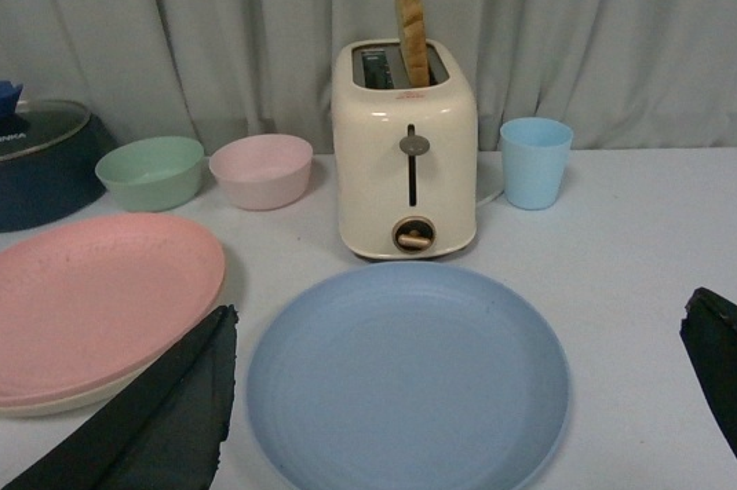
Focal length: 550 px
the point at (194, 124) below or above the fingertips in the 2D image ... Above
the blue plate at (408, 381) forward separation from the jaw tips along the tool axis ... 0.196 meters
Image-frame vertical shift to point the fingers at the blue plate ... Down
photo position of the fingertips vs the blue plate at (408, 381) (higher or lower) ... Higher
